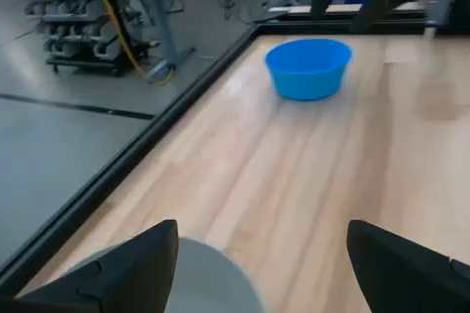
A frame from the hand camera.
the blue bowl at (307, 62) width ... 10.4 centimeters
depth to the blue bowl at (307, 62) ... 50.1 centimeters
